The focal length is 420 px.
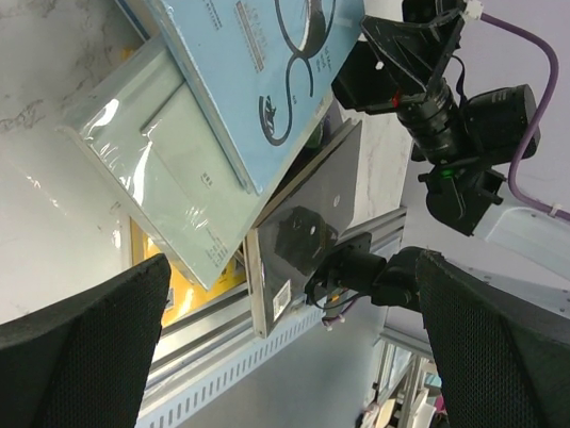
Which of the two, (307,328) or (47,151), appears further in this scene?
(307,328)

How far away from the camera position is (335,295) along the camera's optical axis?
64.9cm

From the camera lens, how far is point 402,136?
76.2 centimetres

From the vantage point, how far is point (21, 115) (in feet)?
0.77

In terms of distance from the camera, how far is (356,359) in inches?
33.78

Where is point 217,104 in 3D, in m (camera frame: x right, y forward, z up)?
(-0.037, 0.233, 0.061)

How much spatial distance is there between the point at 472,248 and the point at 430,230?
0.09 m

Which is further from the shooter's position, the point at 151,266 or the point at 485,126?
the point at 485,126

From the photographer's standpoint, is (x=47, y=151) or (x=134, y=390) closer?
(x=134, y=390)

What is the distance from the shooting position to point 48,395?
0.08 m

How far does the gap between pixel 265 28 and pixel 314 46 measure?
0.07m

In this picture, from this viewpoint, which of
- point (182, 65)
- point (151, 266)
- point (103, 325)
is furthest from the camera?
point (182, 65)

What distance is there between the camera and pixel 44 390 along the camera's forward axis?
0.253 ft

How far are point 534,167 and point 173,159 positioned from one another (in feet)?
2.41

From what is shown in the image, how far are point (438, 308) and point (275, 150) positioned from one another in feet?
0.64

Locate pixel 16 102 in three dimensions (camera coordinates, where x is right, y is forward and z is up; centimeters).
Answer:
(-14.8, 23.0, 6.1)

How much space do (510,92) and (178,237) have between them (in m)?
0.33

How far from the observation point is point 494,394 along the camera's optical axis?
8.6 centimetres

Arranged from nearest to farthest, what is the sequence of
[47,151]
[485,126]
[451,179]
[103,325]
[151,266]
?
1. [103,325]
2. [151,266]
3. [47,151]
4. [485,126]
5. [451,179]

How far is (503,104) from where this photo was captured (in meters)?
0.38

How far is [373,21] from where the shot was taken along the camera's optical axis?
32.6cm

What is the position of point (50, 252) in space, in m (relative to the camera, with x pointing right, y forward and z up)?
(-0.150, 0.269, -0.025)

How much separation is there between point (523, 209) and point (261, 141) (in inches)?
12.24
